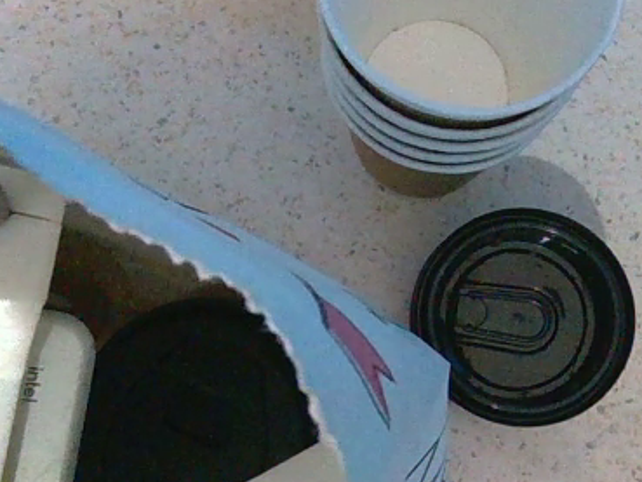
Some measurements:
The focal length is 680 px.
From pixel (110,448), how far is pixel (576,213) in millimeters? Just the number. 235
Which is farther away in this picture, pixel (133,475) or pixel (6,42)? pixel (6,42)
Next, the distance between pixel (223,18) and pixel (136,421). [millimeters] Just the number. 222
